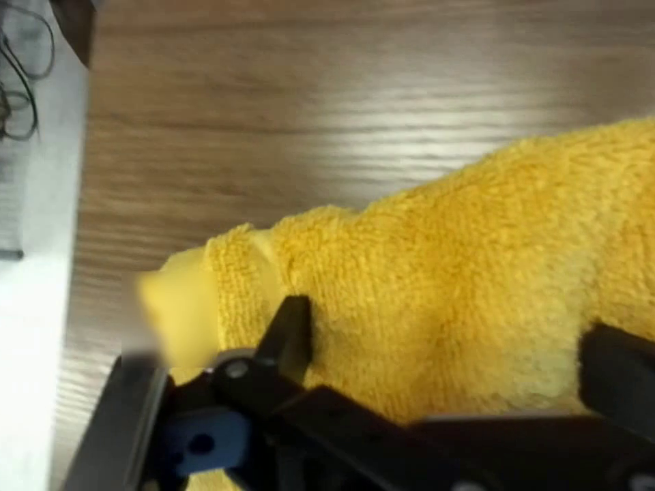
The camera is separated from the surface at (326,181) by 0.170 metres.
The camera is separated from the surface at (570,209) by 0.132 metres.
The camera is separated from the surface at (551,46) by 0.149 metres.
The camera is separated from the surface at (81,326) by 0.202 metres.
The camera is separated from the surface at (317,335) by 0.154 metres.
